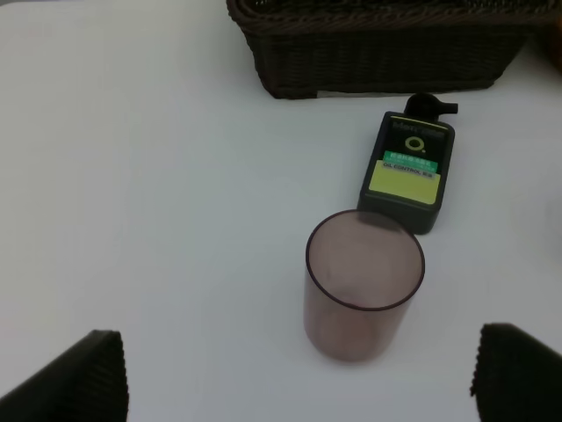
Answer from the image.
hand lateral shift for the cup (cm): right 5
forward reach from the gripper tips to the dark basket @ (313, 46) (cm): 39
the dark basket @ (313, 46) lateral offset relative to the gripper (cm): right 2
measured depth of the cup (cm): 36
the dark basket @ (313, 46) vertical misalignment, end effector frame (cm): up 3
